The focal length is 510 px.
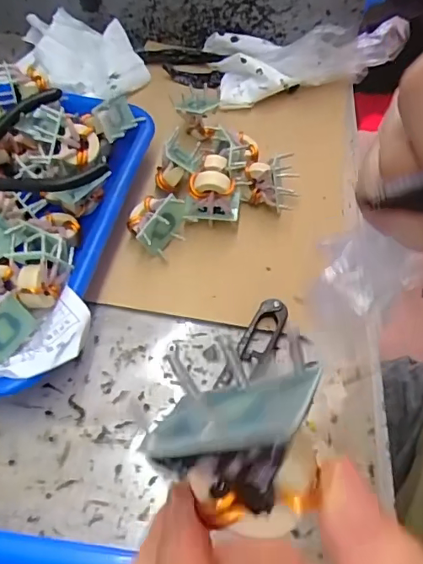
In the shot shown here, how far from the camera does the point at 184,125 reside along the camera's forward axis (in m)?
0.425

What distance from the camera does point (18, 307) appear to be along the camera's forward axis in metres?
0.301

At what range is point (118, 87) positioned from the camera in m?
0.441

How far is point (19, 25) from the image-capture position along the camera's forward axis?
0.502 m

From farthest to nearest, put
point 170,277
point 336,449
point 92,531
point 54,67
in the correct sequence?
1. point 54,67
2. point 170,277
3. point 336,449
4. point 92,531

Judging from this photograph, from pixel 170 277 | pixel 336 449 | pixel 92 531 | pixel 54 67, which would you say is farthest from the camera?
pixel 54 67

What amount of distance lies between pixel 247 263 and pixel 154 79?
22.0 cm

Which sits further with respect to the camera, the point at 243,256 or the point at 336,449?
the point at 243,256

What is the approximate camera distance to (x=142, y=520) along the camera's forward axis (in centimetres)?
26.8

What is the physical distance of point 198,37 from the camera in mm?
481

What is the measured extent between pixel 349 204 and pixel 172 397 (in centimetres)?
20.5

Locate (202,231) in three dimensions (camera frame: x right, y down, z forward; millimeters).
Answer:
(-6, -37, 367)

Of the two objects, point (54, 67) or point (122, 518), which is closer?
point (122, 518)

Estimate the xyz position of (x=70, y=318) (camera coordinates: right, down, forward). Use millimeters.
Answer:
(-79, 20, 290)

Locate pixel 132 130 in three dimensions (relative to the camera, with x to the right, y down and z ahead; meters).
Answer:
(-0.059, -0.114, 0.380)

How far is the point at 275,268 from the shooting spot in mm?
356

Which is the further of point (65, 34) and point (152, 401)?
point (65, 34)

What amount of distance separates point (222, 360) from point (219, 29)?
0.319 m

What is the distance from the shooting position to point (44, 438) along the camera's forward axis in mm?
286

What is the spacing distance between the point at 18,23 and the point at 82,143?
0.246 meters

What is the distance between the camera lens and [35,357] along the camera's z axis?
277 mm

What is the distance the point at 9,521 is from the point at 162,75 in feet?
1.239

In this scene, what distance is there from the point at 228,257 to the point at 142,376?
10.3 cm
